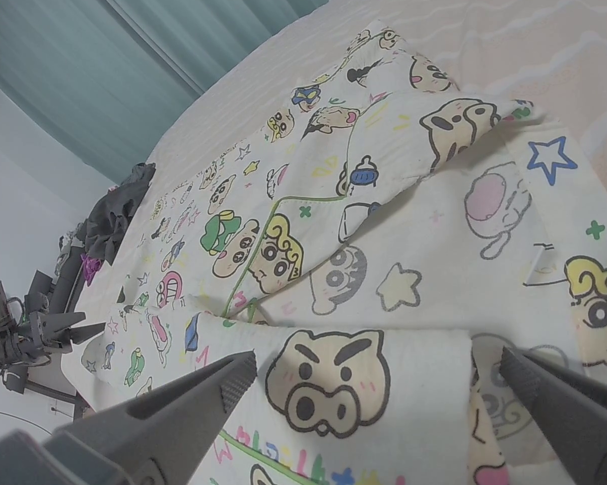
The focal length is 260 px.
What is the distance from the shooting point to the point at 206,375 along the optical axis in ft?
0.251

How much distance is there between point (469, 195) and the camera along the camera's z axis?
0.109 m

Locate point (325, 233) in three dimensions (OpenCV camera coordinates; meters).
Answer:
(0.013, -0.005, 0.155)

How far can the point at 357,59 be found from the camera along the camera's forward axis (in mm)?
241

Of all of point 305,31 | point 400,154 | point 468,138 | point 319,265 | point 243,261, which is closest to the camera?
point 468,138

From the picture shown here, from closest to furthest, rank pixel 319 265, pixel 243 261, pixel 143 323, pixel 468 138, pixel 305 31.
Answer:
pixel 468 138
pixel 319 265
pixel 243 261
pixel 143 323
pixel 305 31

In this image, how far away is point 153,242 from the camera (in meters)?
0.434

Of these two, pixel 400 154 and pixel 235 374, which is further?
pixel 400 154

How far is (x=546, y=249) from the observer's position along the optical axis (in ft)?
0.241

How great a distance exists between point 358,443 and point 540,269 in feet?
0.298

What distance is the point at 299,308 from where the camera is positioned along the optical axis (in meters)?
0.152

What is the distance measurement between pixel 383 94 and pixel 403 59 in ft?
0.139

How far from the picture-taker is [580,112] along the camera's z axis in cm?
7.8

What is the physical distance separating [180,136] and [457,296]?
3.593 feet

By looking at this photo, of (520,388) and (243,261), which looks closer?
(520,388)

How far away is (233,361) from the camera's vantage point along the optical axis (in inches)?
3.51

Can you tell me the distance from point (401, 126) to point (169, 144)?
119.4 cm

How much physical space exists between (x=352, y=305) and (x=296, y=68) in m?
0.459

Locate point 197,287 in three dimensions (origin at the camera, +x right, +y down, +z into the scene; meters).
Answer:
(-0.096, 0.040, 0.236)

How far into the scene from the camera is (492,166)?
10.5cm

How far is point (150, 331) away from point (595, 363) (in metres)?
0.326

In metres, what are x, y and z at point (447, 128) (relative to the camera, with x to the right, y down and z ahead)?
(0.067, -0.056, 0.105)
